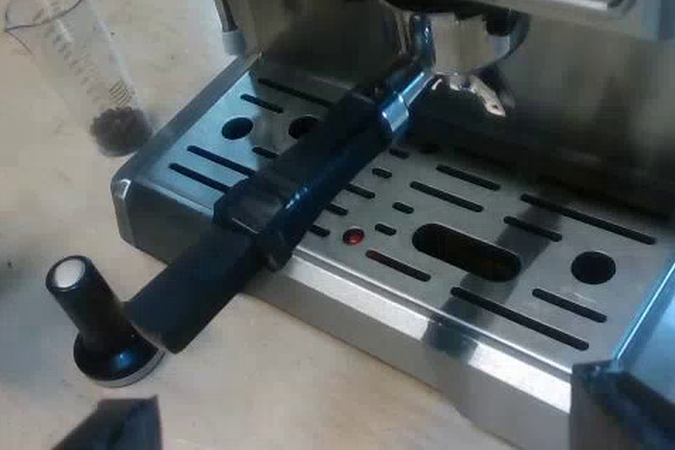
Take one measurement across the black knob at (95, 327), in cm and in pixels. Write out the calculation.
Real size ≈ 7.6 cm
Edge pixels: (49, 269), (136, 380)
Apparent size = sqrt((136 - 49)^2 + (380 - 269)^2) = 141 px
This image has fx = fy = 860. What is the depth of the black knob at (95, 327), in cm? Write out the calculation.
Distance = focal length * real size / apparent size = 860 * 7.6 / 141 = 46.4 cm
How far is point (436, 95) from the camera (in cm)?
47.2
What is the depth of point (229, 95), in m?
0.527
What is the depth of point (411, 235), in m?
0.427
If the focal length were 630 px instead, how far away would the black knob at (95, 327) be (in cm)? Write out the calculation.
Distance = focal length * real size / apparent size = 630 * 7.6 / 141 = 34.0 cm
